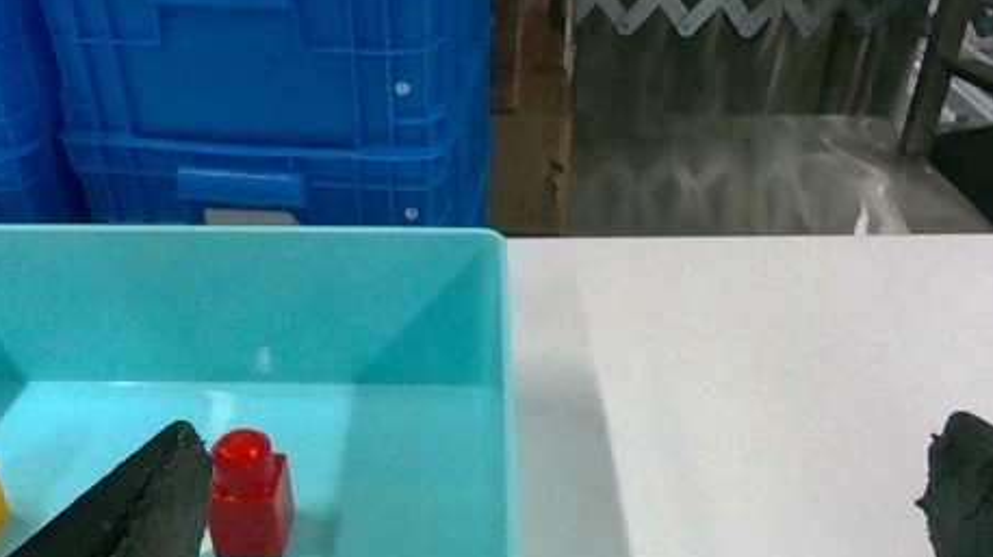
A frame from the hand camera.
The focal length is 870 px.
What's the offset between my fingertips and the red block @ column 250, row 497, per axis of my own frame? [meters] Round it. -> Left by 0.11 m; down by 0.21 m; forward by 0.19 m.
